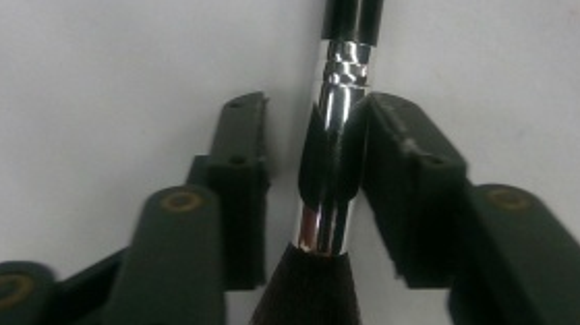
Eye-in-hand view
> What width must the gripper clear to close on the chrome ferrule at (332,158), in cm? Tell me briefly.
A gripper closing on the chrome ferrule at (332,158) needs an opening of about 1.1 cm.
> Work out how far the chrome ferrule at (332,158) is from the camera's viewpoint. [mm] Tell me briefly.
Measured from the camera, the chrome ferrule at (332,158) is 85 mm away.
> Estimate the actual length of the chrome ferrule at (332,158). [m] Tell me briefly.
The length of the chrome ferrule at (332,158) is about 0.041 m.
